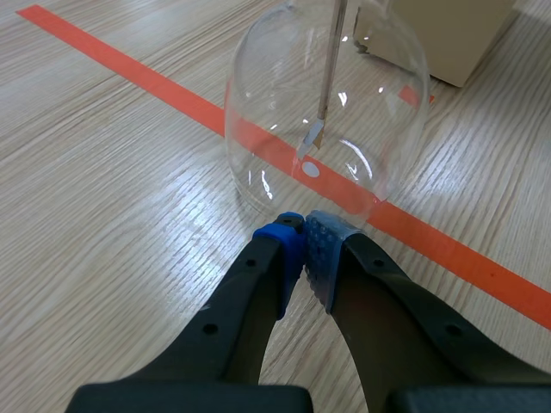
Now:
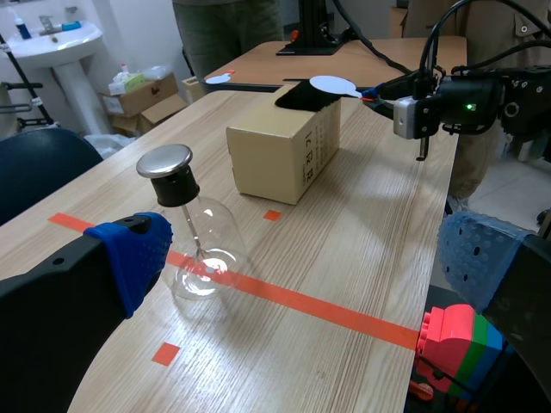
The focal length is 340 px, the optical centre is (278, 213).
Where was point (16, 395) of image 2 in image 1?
on the gripper
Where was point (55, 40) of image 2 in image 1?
out of view
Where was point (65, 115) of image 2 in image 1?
out of view
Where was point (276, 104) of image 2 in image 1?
out of view
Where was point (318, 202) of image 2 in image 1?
[500, 94]
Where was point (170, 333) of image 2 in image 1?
hidden
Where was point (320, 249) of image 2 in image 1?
[519, 181]
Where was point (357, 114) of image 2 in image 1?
out of view
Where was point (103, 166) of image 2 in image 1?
out of view
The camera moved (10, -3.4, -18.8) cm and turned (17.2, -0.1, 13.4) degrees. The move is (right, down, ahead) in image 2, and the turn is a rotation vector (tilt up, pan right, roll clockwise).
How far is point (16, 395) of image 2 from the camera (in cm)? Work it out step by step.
In image 1: it moves with the camera, so can't triangulate
Depth ~ 6.1 cm
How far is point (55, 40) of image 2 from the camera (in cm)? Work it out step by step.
In image 1: out of view, so can't triangulate
Depth ~ 196.8 cm
